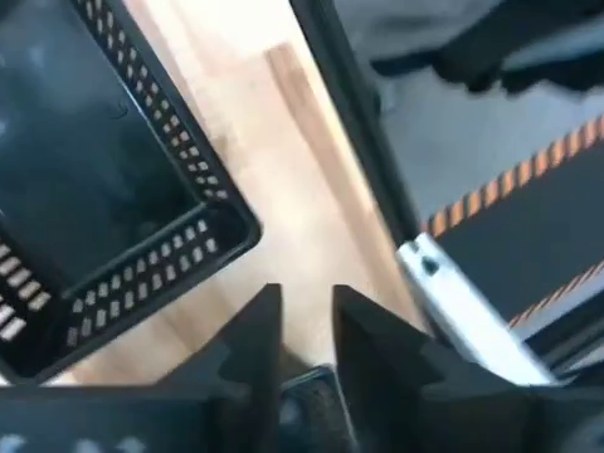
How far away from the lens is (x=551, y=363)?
0.319 metres

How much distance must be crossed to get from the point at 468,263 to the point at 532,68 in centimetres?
12.3

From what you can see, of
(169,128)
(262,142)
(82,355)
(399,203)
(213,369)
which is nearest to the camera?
(213,369)

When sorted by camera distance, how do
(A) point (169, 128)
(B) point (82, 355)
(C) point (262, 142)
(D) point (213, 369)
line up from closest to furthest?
(D) point (213, 369), (B) point (82, 355), (A) point (169, 128), (C) point (262, 142)

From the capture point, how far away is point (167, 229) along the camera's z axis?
0.202 metres

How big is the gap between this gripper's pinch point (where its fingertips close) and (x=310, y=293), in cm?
12.9

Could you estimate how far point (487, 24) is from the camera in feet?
0.772

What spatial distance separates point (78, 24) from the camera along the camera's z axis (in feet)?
0.561

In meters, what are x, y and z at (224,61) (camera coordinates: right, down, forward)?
(-0.038, -0.080, 0.196)

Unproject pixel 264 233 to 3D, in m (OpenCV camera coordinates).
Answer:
(-0.021, 0.004, 0.221)

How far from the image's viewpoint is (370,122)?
225 mm

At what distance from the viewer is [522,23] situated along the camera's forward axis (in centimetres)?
24.2

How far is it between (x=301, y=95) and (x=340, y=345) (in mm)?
152

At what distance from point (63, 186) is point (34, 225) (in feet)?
0.076

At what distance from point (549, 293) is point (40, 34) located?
1.128 ft

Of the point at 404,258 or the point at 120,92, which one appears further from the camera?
the point at 404,258

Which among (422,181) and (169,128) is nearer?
(169,128)

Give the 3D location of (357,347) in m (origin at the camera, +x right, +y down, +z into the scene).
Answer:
(0.011, 0.024, 0.081)

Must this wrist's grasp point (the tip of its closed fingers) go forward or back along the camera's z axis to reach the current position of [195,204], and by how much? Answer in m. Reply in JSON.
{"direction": "forward", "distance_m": 0.093}

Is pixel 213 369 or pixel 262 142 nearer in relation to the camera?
pixel 213 369

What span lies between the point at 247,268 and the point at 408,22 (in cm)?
15.7

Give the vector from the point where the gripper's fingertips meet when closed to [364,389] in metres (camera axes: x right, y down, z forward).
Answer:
(0.010, 0.011, -0.031)

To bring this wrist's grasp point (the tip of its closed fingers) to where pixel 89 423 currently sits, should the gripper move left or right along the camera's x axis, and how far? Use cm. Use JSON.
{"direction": "left", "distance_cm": 2.1}

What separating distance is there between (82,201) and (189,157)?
2.26 inches

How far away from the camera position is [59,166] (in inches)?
7.10

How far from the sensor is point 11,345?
5.86 inches

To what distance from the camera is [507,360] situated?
0.780 ft
